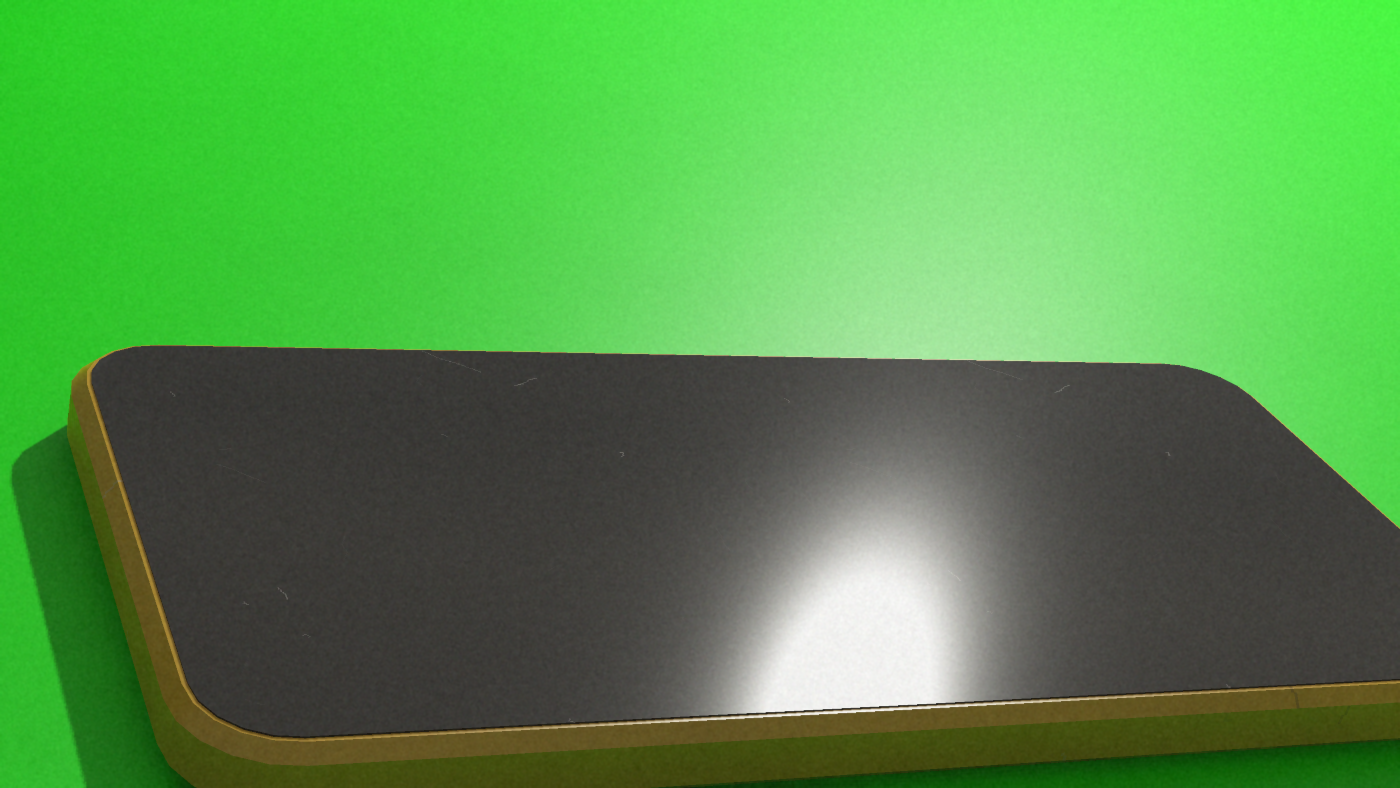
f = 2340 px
> Which is more close to camera, the surface at (1209, 130) or the surface at (500, 486)?
The surface at (500, 486).
> Distance of the phone near (718, 566) from camera < 0.4 metres? (Y/N)
Y.
> In three-dimensional space, how far apart are the surface at (729, 389) and the surface at (696, 286), in m?
~0.05 metres.
> For this image, determine the depth of the surface at (1126, 618). Report lengths in m.
~0.26 metres.
> Find the distance between the surface at (696, 286) and the camera. Report lengths in m.
~0.33 metres.
> Which is nearer to the camera, would you say: the surface at (992, 348) or the surface at (1273, 641)?
The surface at (1273, 641).
